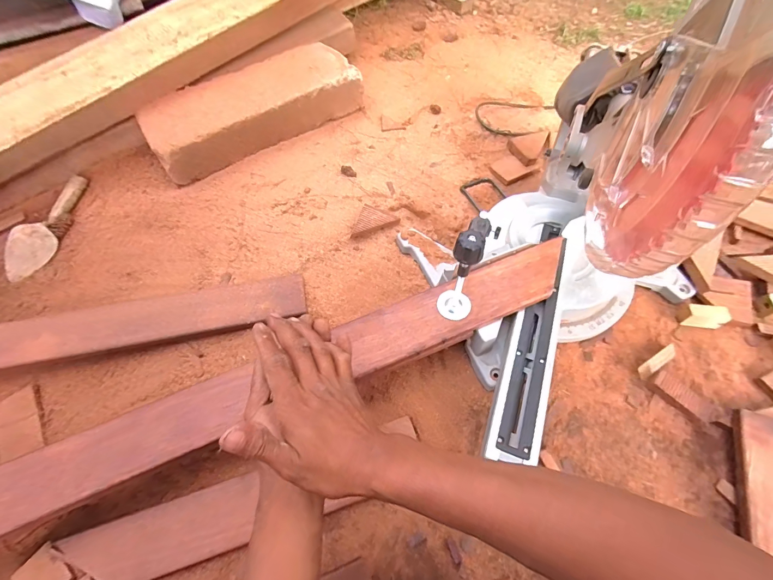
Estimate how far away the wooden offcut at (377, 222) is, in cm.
74.2
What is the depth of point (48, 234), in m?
0.75
